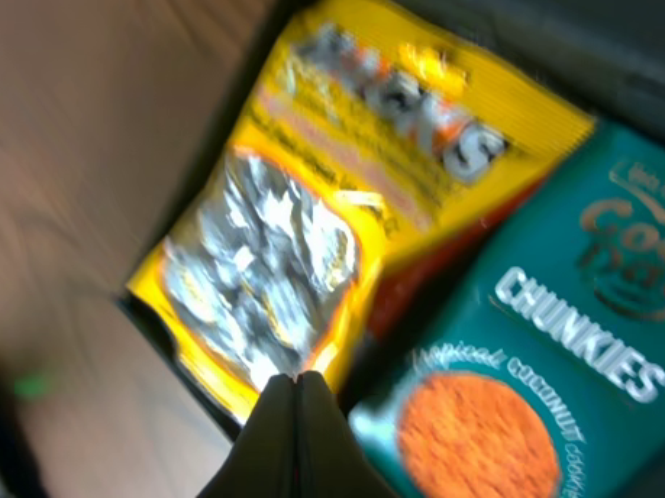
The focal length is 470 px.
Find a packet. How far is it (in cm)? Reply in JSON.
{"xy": [397, 133], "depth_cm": 15.1}
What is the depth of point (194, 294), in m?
0.190
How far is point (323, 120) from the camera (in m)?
0.160
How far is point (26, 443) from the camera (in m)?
0.420
